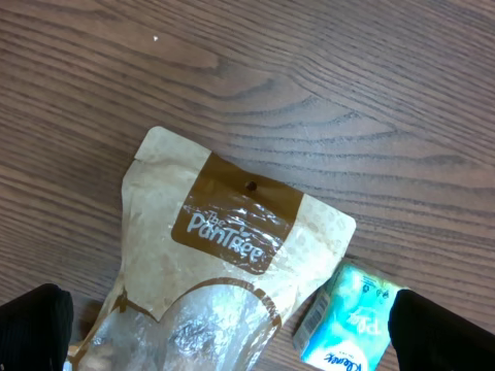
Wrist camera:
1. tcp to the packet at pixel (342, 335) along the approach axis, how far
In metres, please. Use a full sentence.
Along the tool axis, the packet at pixel (342, 335) sits beyond the tool tip by 0.086 metres.
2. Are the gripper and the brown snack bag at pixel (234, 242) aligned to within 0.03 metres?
no
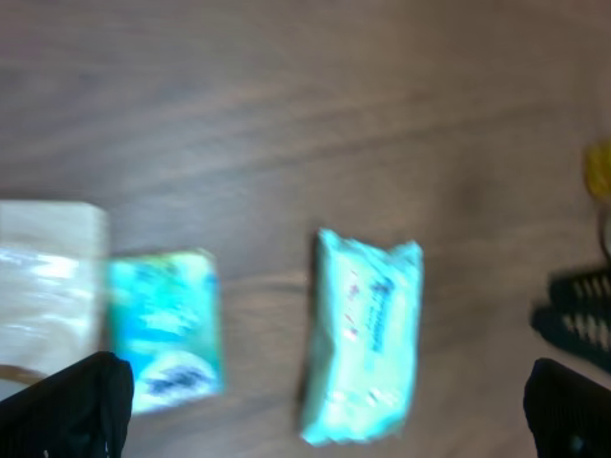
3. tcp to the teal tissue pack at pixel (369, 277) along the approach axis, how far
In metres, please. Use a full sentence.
Along the tool axis, the teal tissue pack at pixel (369, 277) sits beyond the tool tip by 0.152 metres.
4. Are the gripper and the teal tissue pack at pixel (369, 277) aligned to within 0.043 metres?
no
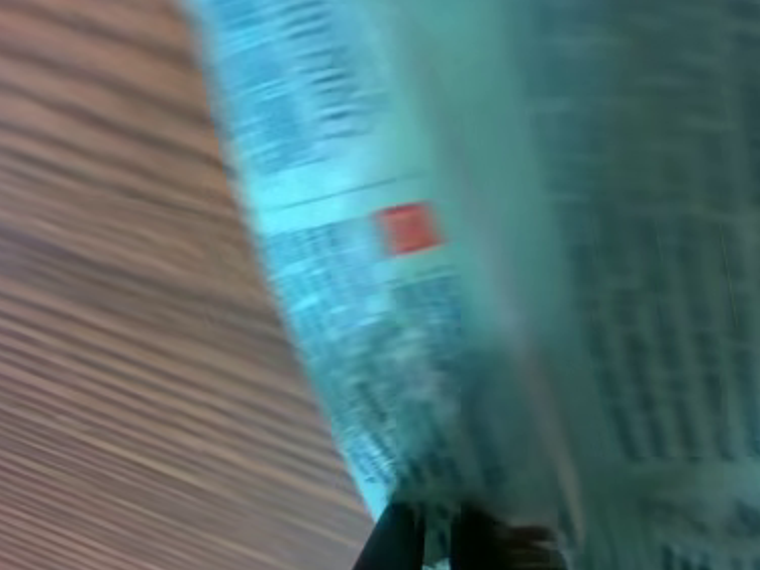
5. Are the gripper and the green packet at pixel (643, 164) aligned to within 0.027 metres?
no
